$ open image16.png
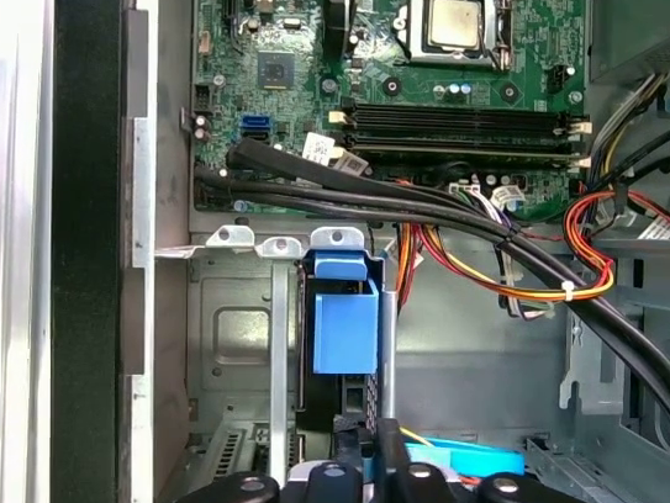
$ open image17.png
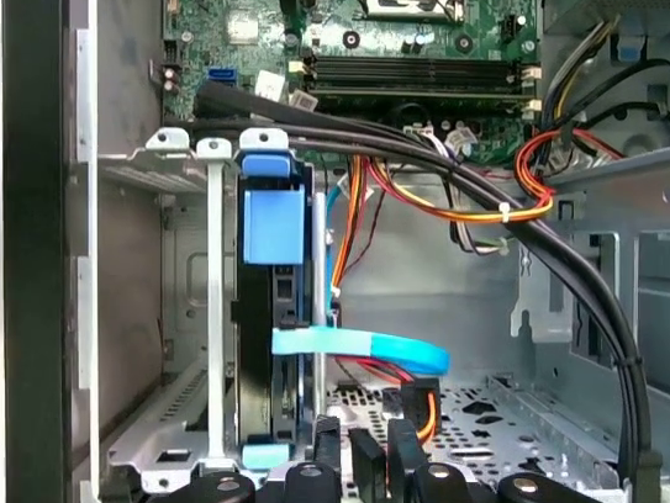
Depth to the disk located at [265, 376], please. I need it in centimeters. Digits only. 18.1
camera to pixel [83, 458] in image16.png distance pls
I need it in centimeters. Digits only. 13.9
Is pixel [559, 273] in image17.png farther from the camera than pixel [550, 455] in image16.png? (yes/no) no
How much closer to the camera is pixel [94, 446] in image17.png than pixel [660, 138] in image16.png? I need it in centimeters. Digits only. 12.9
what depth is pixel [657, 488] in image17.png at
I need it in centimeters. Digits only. 17.4
